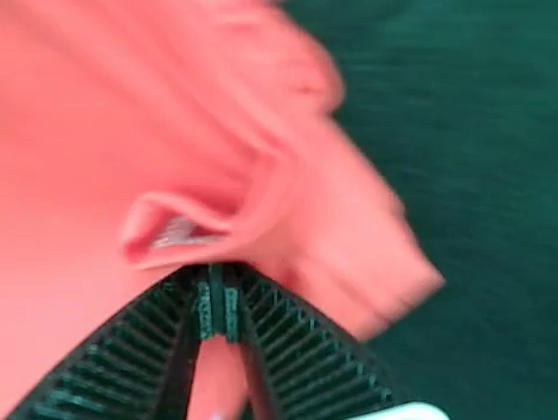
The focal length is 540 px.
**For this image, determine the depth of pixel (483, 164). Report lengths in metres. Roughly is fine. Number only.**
0.14

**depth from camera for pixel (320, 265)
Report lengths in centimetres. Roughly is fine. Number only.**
14

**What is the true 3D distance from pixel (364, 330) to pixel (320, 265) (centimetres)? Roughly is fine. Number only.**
2

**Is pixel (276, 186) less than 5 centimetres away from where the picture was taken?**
No.

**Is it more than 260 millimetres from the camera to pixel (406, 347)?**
No.

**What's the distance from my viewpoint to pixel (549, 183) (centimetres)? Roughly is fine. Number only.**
14

